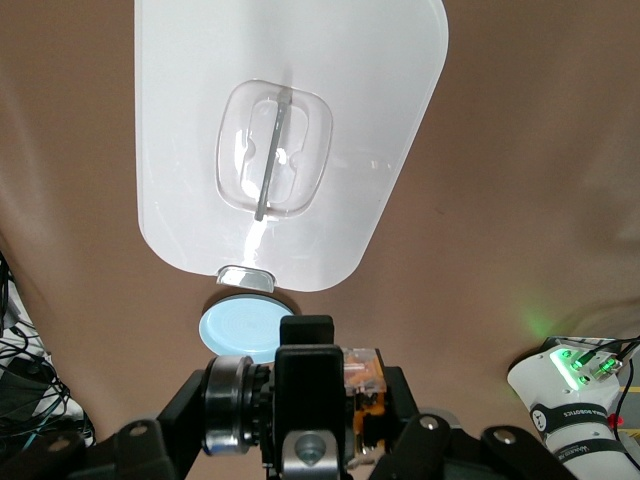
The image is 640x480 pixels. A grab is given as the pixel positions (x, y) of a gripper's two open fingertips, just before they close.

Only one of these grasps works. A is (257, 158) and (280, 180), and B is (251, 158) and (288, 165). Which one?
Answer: B

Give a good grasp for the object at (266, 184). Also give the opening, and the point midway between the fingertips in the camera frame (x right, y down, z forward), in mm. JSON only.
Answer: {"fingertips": [[255, 157], [285, 164]], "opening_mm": 27, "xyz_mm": [-46, -72, 347]}

